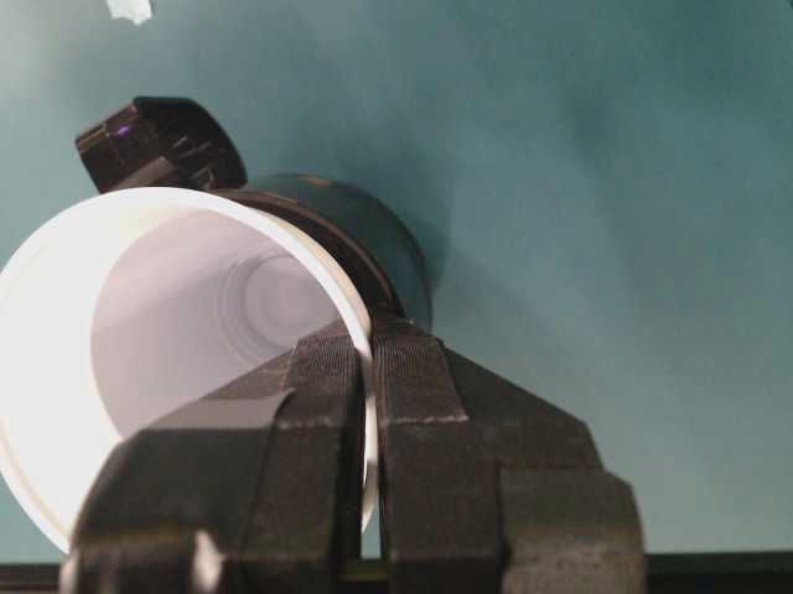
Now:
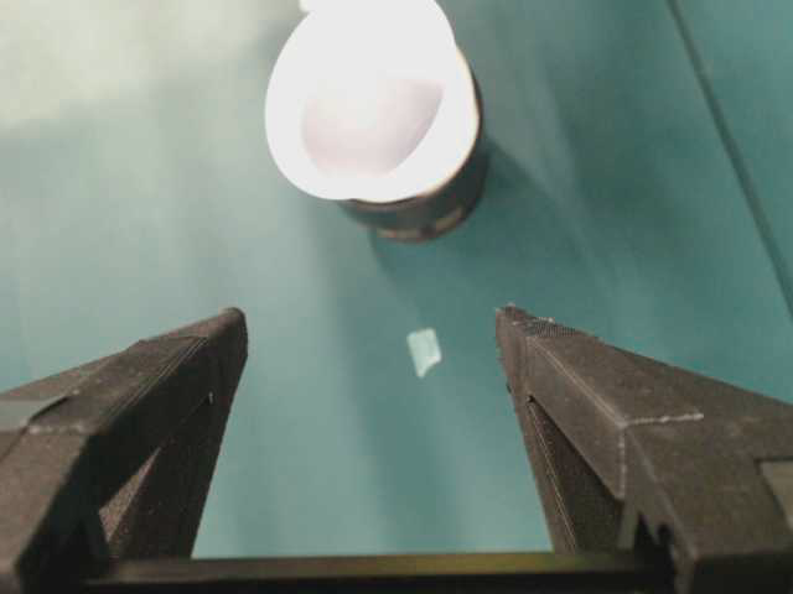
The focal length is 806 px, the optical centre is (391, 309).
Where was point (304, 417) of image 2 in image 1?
out of view
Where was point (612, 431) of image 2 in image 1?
on the gripper
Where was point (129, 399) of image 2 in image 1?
on the gripper
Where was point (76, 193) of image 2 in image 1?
out of view
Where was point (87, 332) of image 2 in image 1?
out of view
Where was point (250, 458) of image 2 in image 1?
out of view
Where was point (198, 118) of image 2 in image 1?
out of view
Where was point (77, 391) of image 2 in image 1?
on the gripper
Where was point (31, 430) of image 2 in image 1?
on the gripper
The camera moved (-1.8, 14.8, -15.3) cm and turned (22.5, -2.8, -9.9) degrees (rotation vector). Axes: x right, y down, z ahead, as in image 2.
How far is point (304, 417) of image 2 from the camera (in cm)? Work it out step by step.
Match in image 1: out of view, so can't triangulate
Depth: about 36.5 cm
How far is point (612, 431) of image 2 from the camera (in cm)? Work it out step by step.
Match in image 1: it moves with the camera, so can't triangulate
Depth: about 8.7 cm
